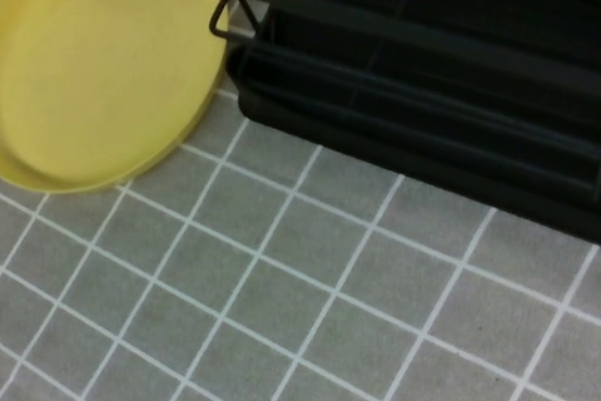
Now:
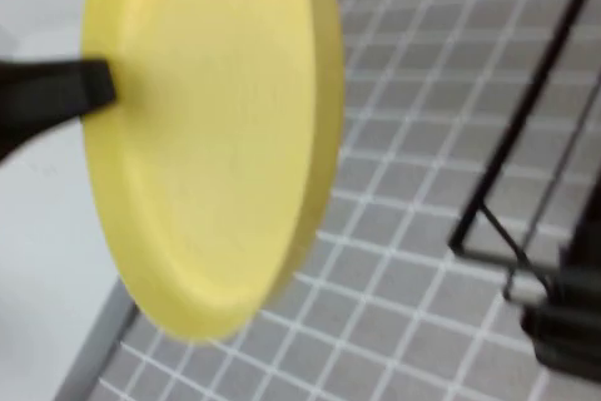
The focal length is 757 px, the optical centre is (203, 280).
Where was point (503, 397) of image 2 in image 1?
[205, 147]
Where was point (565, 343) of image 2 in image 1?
[267, 88]
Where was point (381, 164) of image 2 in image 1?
out of view
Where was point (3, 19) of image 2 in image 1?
out of view
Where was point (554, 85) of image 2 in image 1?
out of view
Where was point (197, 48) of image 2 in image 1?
out of view
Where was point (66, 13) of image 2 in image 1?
out of view
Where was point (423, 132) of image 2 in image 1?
out of view
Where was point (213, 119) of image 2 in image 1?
out of view
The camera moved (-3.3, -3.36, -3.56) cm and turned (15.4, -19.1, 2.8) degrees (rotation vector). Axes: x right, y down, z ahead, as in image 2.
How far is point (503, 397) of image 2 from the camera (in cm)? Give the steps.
In image 1: (205, 147)
Lens distortion: small
Without the rotation = (205, 147) rotated by (-15.4, 19.1, -2.8) degrees = (465, 346)
Parallax in y = 346 − 397 = -51 px
Pixels from centre = 346 − 280 = 66 px
Depth = (focal length × move down − pixels from centre × move ahead) / parallax = (757 × (-3.36) − 66 × (-3.56)) / (-51) = (-2543.52 − (-234.96)) / (-51) = -2308.56 / (-51) = 45.3 cm
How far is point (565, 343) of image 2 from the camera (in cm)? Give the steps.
In image 1: (267, 88)
Lens distortion: small
Without the rotation = (267, 88) rotated by (-15.4, 19.1, -2.8) degrees = (528, 280)
Parallax in y = 280 − 343 = -63 px
Pixels from centre = 280 − 280 = 0 px
Depth = (focal length × move down − pixels from centre × move ahead) / parallax = (757 × (-3.36) − 0 × (-3.56)) / (-63) = (-2543.52 − 0) / (-63) = -2543.52 / (-63) = 40.4 cm
